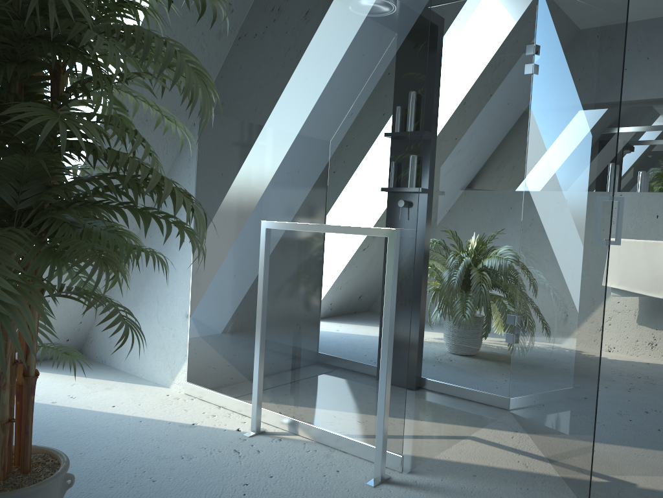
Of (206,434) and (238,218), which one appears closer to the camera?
(206,434)

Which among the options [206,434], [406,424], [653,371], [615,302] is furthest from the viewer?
[615,302]

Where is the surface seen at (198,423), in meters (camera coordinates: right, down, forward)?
(-0.56, 0.73, 2.41)

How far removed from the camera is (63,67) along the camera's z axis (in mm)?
1295

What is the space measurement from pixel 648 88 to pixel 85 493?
174 inches

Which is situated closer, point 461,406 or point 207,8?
point 207,8

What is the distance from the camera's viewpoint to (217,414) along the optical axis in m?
2.53

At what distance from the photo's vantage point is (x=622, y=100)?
4.35m

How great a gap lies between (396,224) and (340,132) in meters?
0.44

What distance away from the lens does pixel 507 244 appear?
2.83 meters

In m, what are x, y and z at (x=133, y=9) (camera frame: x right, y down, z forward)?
(-0.48, -0.59, 1.41)

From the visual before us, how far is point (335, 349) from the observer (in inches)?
87.4

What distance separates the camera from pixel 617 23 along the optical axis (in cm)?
182

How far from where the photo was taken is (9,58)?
1.21 metres

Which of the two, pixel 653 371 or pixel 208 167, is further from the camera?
pixel 653 371

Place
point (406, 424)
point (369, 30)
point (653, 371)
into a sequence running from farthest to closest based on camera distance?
point (653, 371), point (406, 424), point (369, 30)

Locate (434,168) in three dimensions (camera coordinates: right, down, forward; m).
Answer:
(0.55, -0.43, 3.07)

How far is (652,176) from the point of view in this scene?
4332mm

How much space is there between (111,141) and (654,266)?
362 centimetres

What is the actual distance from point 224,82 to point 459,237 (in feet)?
4.58

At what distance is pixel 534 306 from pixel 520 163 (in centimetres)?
72

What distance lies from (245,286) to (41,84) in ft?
4.53

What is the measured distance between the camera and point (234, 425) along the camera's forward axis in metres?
2.41
